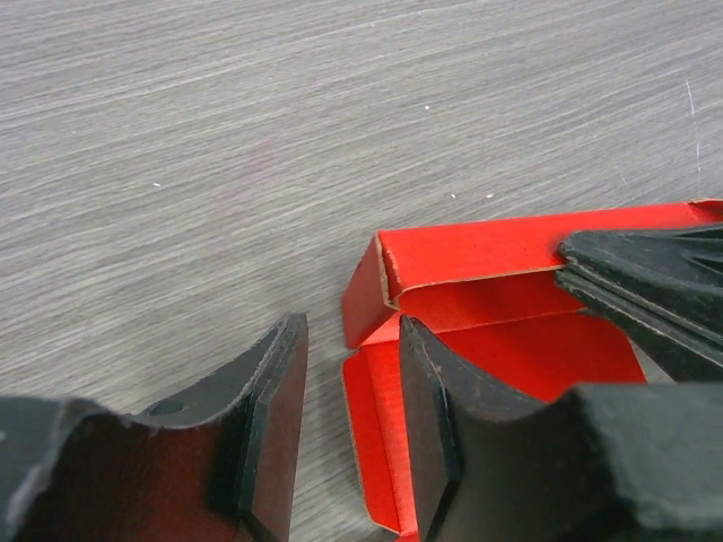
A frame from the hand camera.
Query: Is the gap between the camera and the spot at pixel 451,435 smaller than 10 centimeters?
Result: Yep
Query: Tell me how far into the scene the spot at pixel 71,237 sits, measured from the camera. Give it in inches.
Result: 7.9 inches
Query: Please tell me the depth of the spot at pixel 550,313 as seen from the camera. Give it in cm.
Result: 22.1 centimeters
